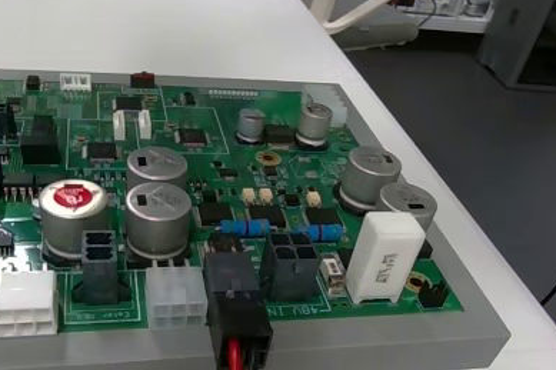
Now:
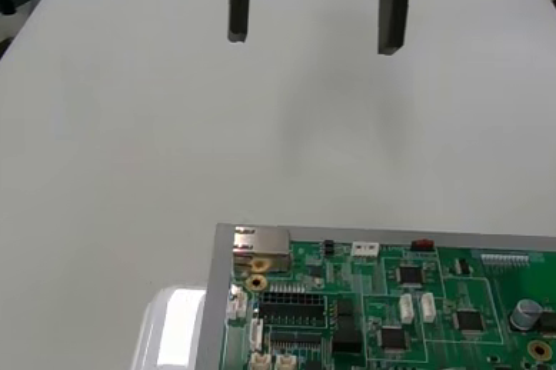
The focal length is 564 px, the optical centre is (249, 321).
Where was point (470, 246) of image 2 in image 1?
[198, 86]
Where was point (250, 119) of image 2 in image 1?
hidden
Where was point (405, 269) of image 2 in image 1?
[122, 99]
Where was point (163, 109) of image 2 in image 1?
out of view
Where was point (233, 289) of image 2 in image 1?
out of view
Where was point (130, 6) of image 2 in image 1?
out of view
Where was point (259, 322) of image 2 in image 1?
out of view
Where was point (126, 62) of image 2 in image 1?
out of view
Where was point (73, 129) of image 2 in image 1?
out of view
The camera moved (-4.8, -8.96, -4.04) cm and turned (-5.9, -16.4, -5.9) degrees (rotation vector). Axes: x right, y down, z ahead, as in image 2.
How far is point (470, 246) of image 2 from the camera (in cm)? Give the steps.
Match in image 1: (198, 86)
Lens distortion: small
Corrected for the turn = (198, 86) rotated by (5.9, 16.4, 5.9) degrees = (392, 12)
Disparity in y = 12 − 246 = -234 px
Pixels from centre = 12 − 321 = -309 px
Depth = (focal length × move down − pixels from centre × move ahead) ÷ disparity = (564 × (-8.96) − (-309) × (-4.04)) ÷ (-234) = (-5053.44 − 1248.36) ÷ (-234) = -6301.8 ÷ (-234) = 26.9 cm
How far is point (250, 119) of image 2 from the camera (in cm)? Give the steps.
Match in image 1: hidden, so can't triangulate
Depth ≈ 60.9 cm
